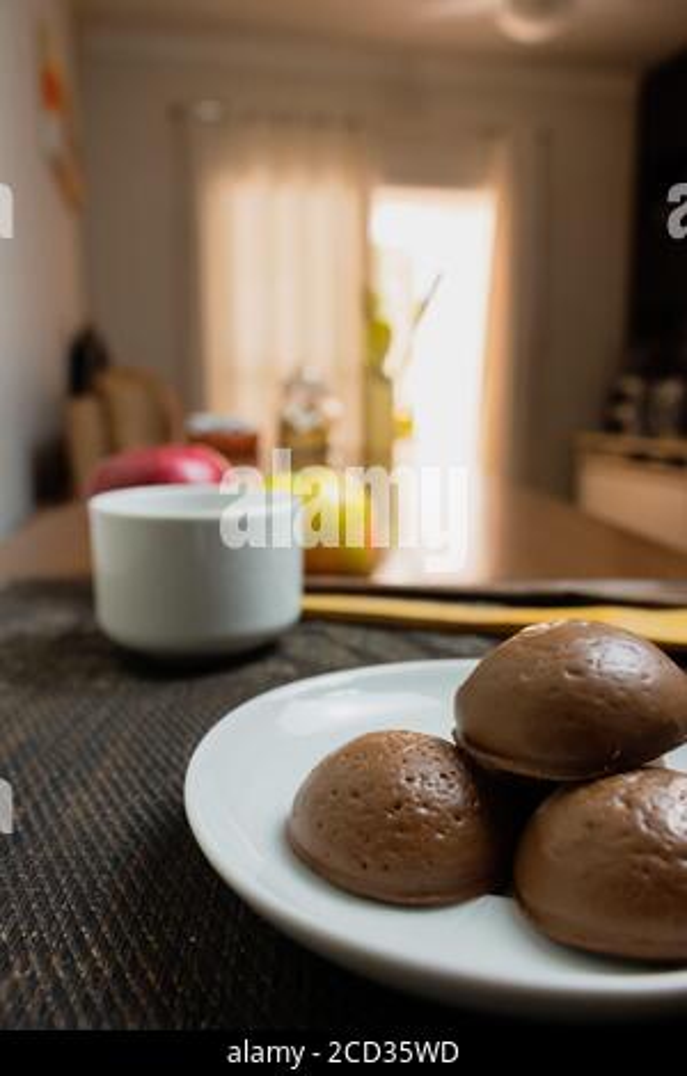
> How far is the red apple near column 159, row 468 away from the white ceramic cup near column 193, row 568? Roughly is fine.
Approx. 10 centimetres.
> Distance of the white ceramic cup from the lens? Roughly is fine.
Approx. 50 centimetres.
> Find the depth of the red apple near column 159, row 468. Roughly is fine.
Approx. 59 centimetres.
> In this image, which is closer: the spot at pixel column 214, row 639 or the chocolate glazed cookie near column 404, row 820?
The chocolate glazed cookie near column 404, row 820.
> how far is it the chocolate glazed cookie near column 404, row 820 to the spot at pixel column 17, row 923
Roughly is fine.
Approx. 13 centimetres.
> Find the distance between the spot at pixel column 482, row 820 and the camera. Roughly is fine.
Approx. 41 centimetres.
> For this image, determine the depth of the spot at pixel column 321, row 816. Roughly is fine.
Approx. 41 centimetres.
